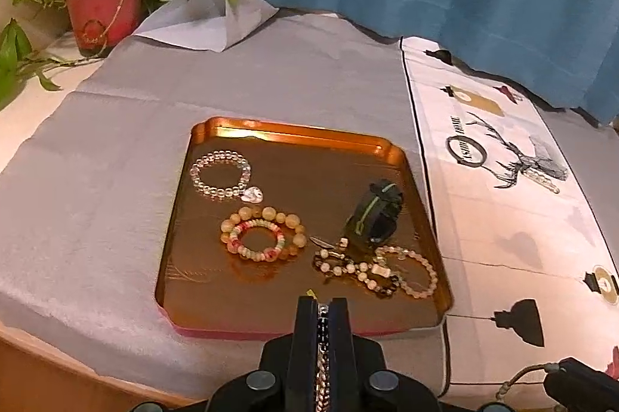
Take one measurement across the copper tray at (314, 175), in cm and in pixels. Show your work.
Actual size ≈ 25.8 cm
Edge pixels: (169, 223), (437, 246)
Size in the image = √((437 − 169)² + (246 − 223)²) = 269 px
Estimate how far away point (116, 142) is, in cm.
37.3
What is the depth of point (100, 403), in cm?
60.6
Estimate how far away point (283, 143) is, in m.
0.42
